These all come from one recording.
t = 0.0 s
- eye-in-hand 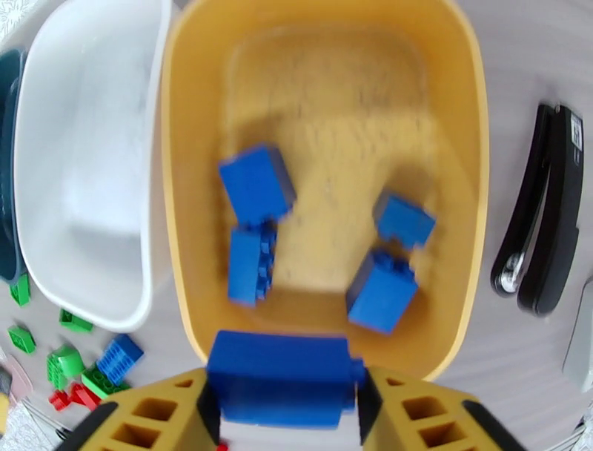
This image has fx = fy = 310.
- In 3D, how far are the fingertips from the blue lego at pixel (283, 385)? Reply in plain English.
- Distance from the fingertips to the blue lego at pixel (283, 385): 1.6 centimetres.
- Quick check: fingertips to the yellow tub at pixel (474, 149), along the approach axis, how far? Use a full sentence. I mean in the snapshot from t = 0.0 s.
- The gripper's remaining advance to be level with the yellow tub at pixel (474, 149) is 7.6 centimetres.
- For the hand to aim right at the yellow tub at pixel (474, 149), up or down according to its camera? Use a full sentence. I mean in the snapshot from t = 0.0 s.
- In image space, the end effector points at the yellow tub at pixel (474, 149) after moving up.
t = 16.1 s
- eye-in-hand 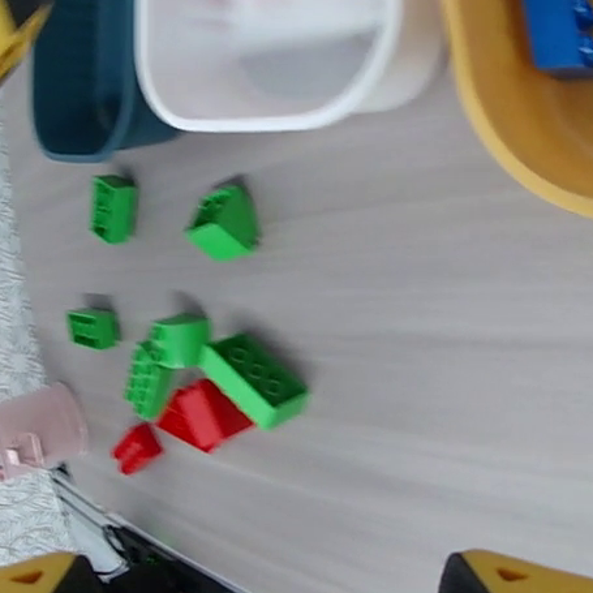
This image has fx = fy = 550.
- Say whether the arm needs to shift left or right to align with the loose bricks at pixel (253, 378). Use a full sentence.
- From the hand's current position, the loose bricks at pixel (253, 378) are to the left.
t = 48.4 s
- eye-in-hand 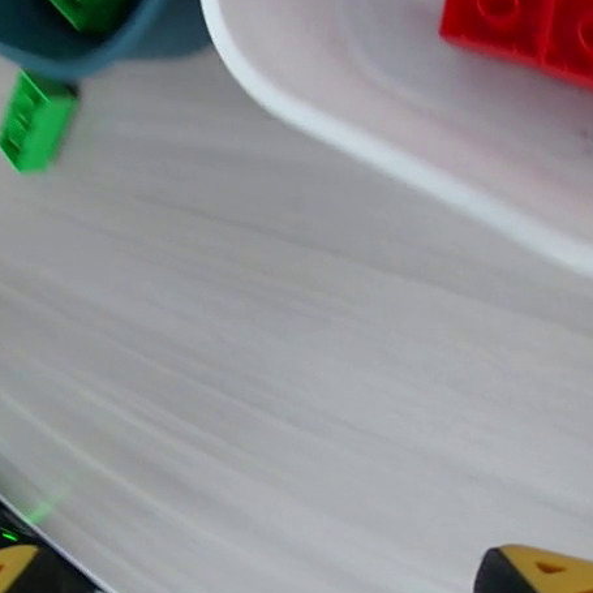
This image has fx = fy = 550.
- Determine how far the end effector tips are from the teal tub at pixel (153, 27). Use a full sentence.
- The straight-line distance between the gripper tips and the teal tub at pixel (153, 27) is 15.8 centimetres.
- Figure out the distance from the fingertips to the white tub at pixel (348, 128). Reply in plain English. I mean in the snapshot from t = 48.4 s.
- Distance from the fingertips to the white tub at pixel (348, 128): 9.8 centimetres.
